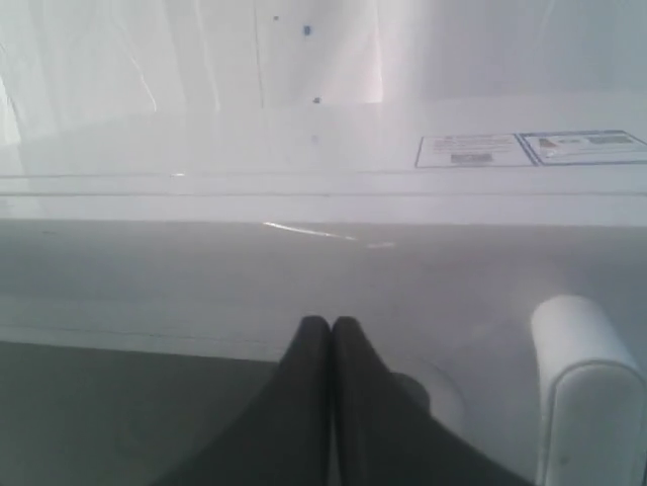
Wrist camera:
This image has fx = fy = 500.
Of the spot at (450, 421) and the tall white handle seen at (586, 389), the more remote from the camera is the spot at (450, 421).
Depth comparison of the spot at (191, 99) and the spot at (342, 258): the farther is the spot at (191, 99).
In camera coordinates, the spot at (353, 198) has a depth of 16.6 centimetres.
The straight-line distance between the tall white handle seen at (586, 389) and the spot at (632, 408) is 1.1 centimetres.
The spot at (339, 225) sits 14.7 centimetres from the camera.
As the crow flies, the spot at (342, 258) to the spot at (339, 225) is 1.0 centimetres.
